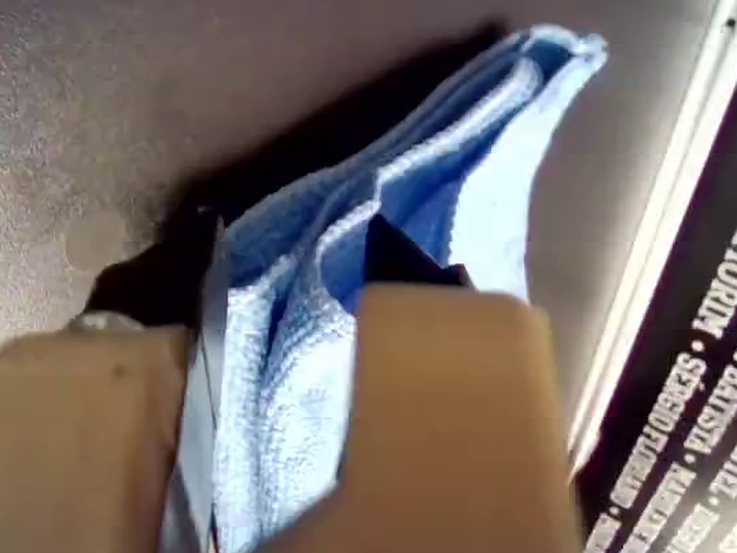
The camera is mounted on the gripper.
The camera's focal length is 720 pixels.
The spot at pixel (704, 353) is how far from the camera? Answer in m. Depth: 0.723 meters.
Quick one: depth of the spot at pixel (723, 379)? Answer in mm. 728 millimeters from the camera.
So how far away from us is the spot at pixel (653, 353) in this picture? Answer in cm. 76.2 centimeters from the camera.
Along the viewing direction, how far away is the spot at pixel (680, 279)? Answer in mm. I'd estimate 685 millimeters.
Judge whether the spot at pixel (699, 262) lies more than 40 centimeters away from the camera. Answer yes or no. Yes
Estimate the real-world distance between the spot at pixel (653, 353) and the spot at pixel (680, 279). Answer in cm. The distance is about 10.9 centimeters.
